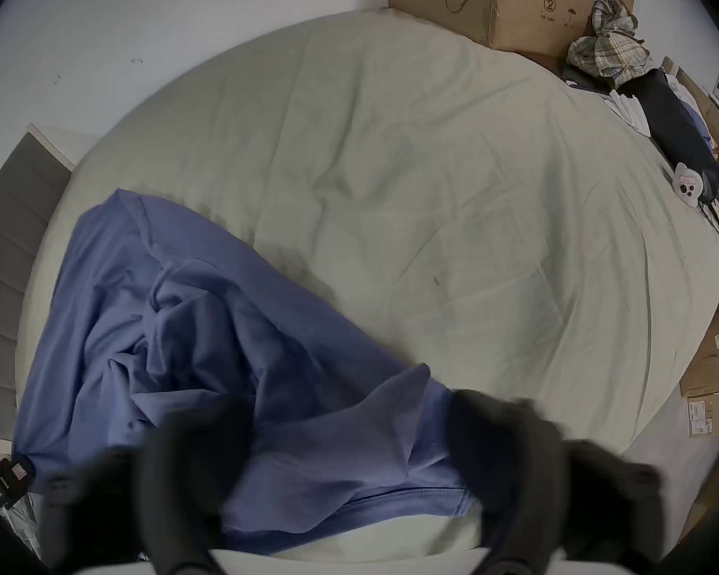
1. Is the spot at pixel (172, 96) or is the spot at pixel (434, 139) the farther one from the camera?
The spot at pixel (172, 96)
2. Along the viewing direction, how far away is the spot at pixel (295, 112)?
24.0 cm
3. Say which is nearer to the lens: the spot at pixel (443, 182) or the spot at pixel (360, 128).
The spot at pixel (443, 182)
4. Estimate the distance that separates the spot at pixel (360, 128) and the spot at pixel (172, 96).
58.4 cm
5. Has the spot at pixel (550, 163) got more than 10 cm of space between it and the camera?
Yes
6. Give me the range from the camera to the spot at pixel (332, 178).
19.8 cm
7. What is the distance between the spot at pixel (434, 139) and the spot at pixel (550, 163), measured point to point?
11.8 cm
8. Please determine how far apart the spot at pixel (443, 182) and the spot at pixel (295, 112) are.
19.1 cm
